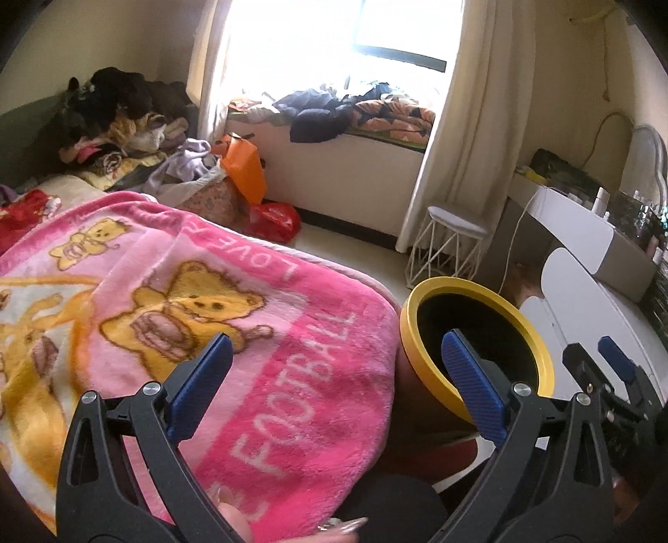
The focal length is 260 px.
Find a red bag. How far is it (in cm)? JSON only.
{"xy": [277, 221], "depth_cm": 148.9}
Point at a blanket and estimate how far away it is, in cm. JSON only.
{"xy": [117, 289], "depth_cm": 27.0}
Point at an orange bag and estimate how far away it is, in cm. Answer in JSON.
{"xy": [240, 161], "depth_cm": 134.4}
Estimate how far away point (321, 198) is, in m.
1.649
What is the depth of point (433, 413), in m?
0.264
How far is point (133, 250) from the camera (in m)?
0.338
